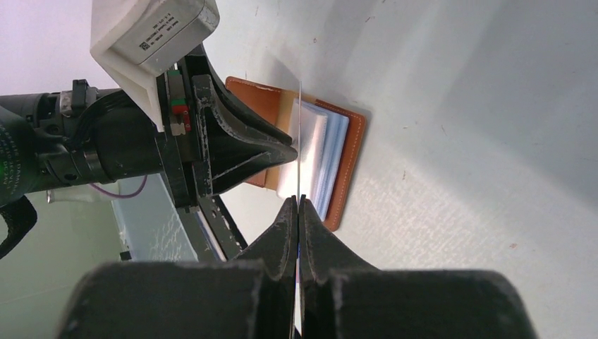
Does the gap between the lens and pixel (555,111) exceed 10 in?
no
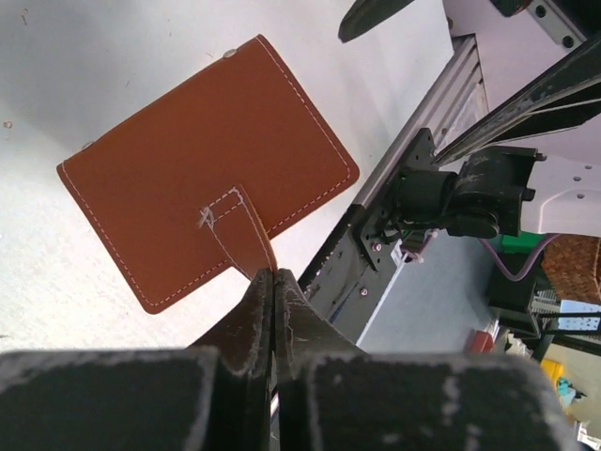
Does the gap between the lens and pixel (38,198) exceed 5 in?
yes
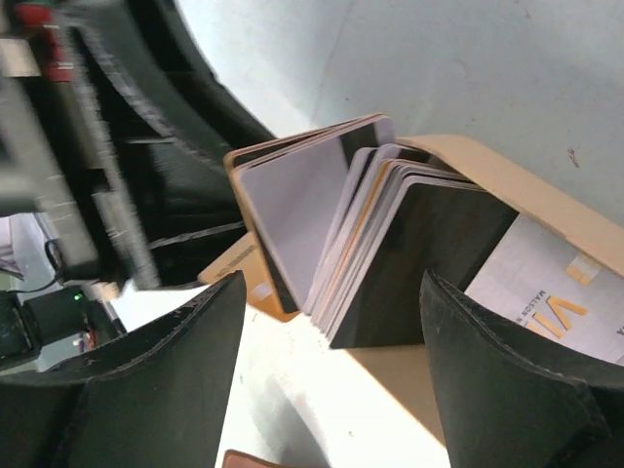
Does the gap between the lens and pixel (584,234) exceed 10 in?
no
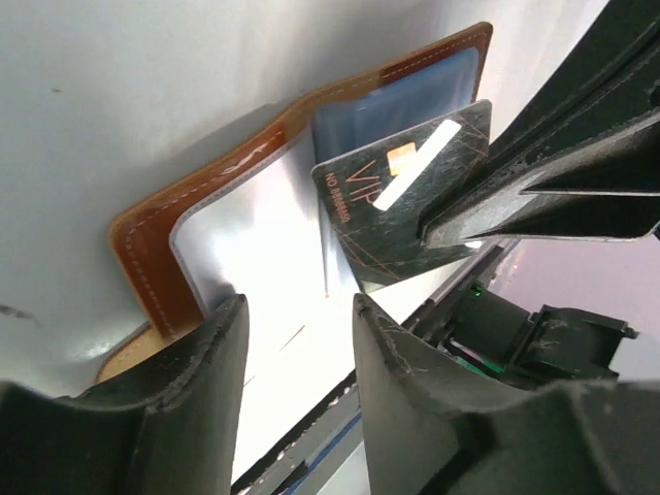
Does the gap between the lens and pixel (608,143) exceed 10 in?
no
